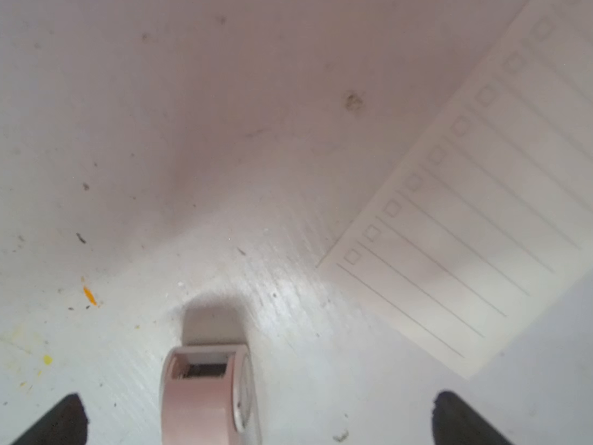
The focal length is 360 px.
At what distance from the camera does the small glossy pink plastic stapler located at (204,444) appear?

12.0 centimeters

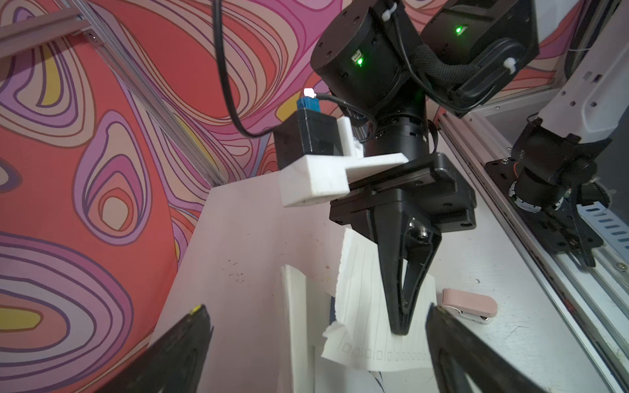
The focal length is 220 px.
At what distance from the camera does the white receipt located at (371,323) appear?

13.3 centimeters

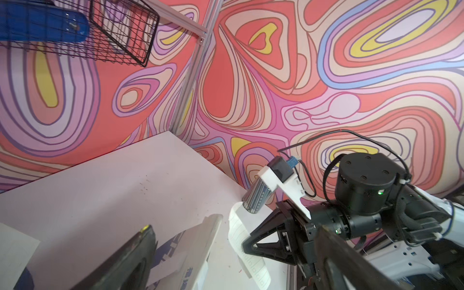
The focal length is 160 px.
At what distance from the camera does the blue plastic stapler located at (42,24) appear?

18.8 centimeters

